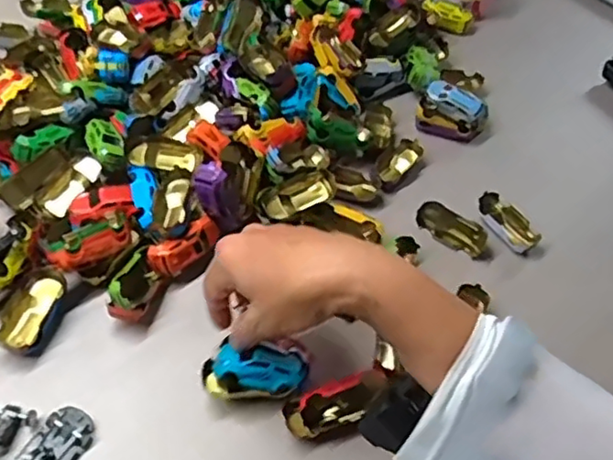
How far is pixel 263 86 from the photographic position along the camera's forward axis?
580mm

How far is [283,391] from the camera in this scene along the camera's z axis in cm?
42.2

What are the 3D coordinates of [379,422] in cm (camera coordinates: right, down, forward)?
(4.3, 11.4, 36.4)

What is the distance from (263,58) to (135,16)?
167mm

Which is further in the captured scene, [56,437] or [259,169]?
[259,169]

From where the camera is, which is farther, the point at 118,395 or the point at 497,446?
the point at 118,395

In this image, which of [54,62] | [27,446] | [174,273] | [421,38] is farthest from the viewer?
[421,38]

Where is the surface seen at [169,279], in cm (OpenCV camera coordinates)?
(-11.1, 4.0, 49.8)

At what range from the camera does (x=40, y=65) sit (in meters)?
0.61

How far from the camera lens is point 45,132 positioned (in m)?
0.55

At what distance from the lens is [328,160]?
1.876 feet

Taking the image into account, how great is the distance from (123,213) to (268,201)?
0.397 ft

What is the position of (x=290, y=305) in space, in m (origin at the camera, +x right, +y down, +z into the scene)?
(-0.010, 0.044, 0.360)

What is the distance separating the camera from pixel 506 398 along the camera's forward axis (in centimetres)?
33.7

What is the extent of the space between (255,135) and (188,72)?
0.398ft

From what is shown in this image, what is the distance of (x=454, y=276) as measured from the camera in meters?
0.53

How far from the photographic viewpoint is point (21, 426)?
1.339 ft

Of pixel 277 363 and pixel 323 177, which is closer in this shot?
pixel 277 363

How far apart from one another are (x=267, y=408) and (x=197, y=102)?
304 mm

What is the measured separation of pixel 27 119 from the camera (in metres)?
0.56

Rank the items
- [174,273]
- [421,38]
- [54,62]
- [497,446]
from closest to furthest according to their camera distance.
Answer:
[497,446]
[174,273]
[54,62]
[421,38]

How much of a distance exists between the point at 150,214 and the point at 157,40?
22.9 centimetres

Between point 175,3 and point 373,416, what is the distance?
514 millimetres
